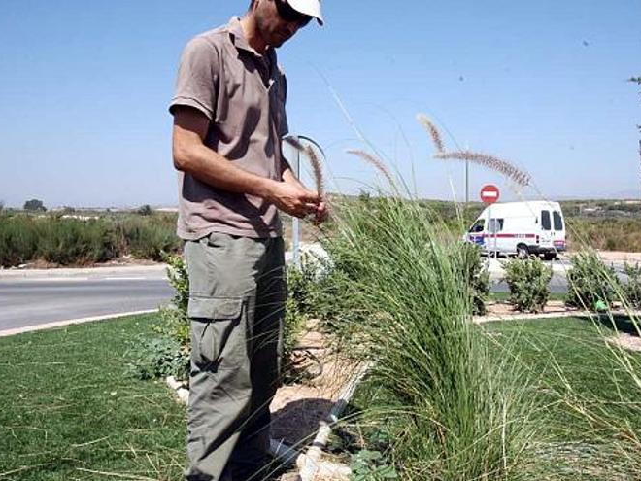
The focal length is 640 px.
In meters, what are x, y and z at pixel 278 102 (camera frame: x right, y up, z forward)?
(-0.18, 0.58, 2.72)

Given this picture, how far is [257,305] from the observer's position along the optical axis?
8.18ft

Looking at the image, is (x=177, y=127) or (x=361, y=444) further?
(x=361, y=444)

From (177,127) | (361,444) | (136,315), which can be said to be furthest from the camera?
(136,315)

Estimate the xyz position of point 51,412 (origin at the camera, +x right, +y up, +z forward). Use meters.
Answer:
(-1.73, -1.11, 4.27)

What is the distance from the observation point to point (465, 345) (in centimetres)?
221

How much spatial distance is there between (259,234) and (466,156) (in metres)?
0.92

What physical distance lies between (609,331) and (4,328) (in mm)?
8929

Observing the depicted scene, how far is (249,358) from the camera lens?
2464 millimetres

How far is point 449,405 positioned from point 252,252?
35.7 inches

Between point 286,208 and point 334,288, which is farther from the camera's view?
point 334,288

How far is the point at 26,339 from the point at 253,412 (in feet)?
20.0

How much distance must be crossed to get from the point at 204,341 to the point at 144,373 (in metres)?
3.19

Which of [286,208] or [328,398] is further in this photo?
[328,398]

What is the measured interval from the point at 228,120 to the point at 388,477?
55.4 inches

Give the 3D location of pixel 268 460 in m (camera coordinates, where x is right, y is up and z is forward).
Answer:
(-0.23, -1.00, 2.94)

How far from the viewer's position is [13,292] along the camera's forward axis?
1513 centimetres

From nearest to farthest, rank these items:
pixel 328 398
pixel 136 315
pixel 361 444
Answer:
1. pixel 361 444
2. pixel 328 398
3. pixel 136 315

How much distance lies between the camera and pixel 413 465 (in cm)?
218

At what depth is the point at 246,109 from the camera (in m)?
2.47

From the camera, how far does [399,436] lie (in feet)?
7.83

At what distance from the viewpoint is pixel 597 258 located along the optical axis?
2.02m

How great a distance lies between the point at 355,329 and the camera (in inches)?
105
